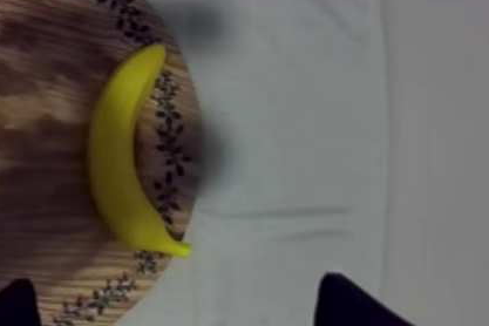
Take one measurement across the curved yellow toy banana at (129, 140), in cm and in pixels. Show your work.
Real span ≈ 12.5 cm
Edges: (120, 64), (144, 249)
Span in the image = √((144 - 120)² + (249 - 64)²) = 187 px
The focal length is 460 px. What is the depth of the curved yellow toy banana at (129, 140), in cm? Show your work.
Distance = focal length · real span / span in the image = 460 · 12.5 / 187 = 30.7 cm
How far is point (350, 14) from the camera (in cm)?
38.1
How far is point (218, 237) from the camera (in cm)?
36.0
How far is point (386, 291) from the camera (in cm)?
43.2
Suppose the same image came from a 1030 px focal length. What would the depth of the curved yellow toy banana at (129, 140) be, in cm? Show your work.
Distance = focal length · real span / span in the image = 1030 · 12.5 / 187 = 68.9 cm
